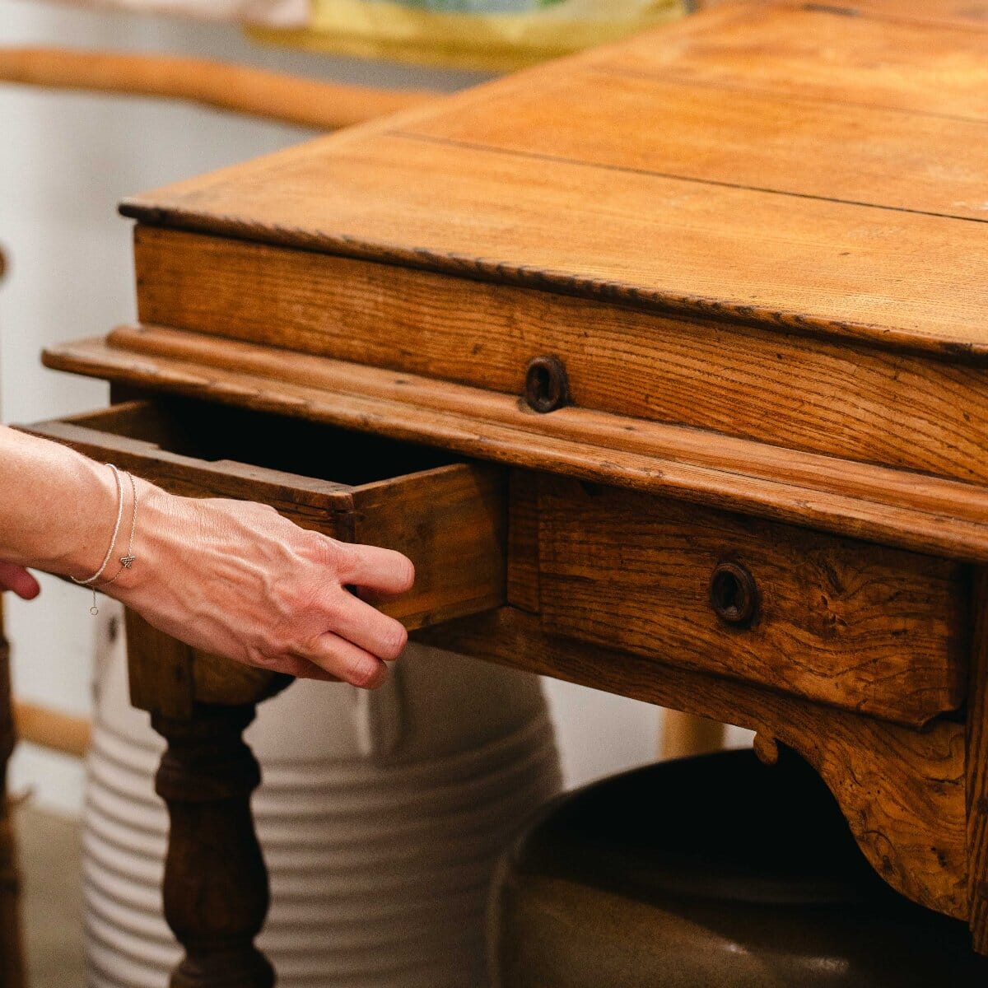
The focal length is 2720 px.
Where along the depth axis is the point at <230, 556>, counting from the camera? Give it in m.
Somewhere near 1.34 m.
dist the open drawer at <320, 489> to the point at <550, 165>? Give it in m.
Around 0.29 m, point to point.
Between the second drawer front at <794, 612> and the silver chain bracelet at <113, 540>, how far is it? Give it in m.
About 0.33 m.
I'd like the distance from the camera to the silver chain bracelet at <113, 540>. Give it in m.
The depth is 1.34 m.
